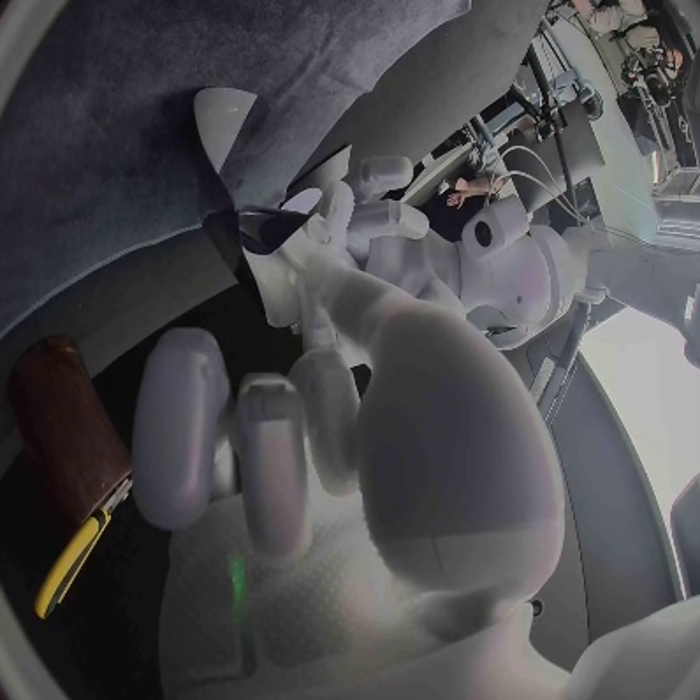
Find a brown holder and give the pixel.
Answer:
(64,422)

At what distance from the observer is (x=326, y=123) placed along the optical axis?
0.641 feet

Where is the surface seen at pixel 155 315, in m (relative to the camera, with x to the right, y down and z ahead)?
(-0.237, -0.033, 0.230)

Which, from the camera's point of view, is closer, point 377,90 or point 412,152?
point 377,90

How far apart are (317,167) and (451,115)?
32.0 centimetres

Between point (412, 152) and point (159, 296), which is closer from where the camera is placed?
point (159, 296)

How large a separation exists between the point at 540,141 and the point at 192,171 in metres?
1.478

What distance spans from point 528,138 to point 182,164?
148.7cm

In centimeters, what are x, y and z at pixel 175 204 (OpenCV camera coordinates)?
(-13.4, -8.7, 13.8)

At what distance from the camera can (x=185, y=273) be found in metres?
0.226

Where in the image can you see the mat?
(160, 90)

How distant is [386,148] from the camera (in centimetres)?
34.4

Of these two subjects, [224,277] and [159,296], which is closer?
[159,296]

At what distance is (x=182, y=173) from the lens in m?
0.122

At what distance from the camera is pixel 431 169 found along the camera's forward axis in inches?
46.06

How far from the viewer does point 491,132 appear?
2.729 feet

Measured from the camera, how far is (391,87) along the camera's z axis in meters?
0.198

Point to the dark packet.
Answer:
[240,231]

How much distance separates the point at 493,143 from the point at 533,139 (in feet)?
0.869

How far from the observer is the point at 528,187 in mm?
920
